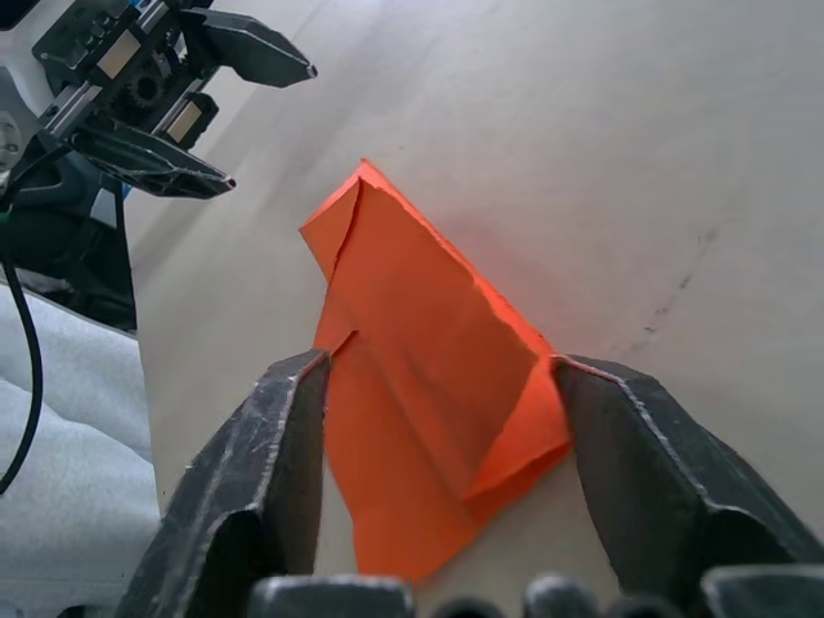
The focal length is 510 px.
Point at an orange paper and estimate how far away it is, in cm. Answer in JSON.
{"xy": [447, 424], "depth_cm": 10.6}
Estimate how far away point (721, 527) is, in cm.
5.9
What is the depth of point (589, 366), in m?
0.09
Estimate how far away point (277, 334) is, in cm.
19.8
